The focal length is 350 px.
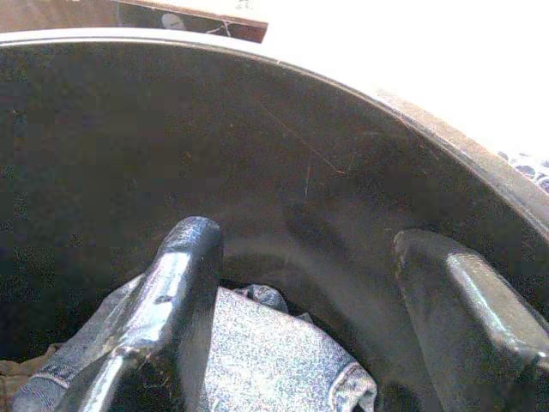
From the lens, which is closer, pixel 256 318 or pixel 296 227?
pixel 296 227

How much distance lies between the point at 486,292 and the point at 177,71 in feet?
0.420

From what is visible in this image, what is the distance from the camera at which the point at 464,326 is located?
2.65 inches

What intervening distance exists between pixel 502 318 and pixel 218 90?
12.4cm

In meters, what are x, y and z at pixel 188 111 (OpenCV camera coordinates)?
(-0.039, -0.041, 0.157)

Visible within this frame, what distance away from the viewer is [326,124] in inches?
5.28

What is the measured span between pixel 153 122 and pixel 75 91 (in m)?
0.033

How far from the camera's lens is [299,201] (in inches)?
7.13

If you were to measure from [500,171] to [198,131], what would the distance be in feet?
0.408

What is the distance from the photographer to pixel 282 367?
8.93 inches

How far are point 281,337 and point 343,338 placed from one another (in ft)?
0.134

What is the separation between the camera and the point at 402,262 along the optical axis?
0.099m

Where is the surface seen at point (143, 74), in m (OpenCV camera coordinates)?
(-0.053, -0.052, 0.141)

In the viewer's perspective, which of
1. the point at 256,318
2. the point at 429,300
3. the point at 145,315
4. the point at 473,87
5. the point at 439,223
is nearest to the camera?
the point at 145,315

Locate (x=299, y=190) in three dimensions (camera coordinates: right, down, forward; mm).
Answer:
(12, -7, 175)

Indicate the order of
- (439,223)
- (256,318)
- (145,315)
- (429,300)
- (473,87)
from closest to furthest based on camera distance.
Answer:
1. (145,315)
2. (429,300)
3. (439,223)
4. (473,87)
5. (256,318)

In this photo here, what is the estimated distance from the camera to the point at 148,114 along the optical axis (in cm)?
16.1

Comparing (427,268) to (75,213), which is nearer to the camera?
(427,268)

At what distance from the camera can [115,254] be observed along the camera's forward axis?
24.7cm

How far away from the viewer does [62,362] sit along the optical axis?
0.793ft

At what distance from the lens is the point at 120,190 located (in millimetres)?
204

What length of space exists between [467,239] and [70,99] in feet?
0.529

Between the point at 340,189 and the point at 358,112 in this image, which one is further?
the point at 340,189
